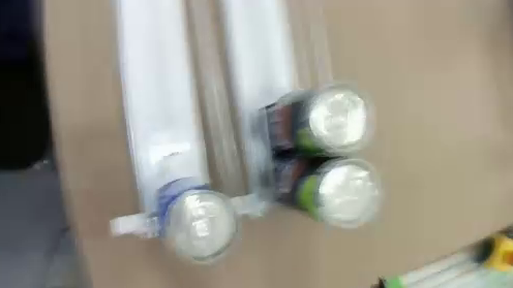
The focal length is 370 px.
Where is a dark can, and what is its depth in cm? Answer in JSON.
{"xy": [339, 190], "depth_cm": 27.9}
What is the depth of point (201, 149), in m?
0.38
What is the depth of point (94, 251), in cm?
35.8
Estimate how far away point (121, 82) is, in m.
0.35
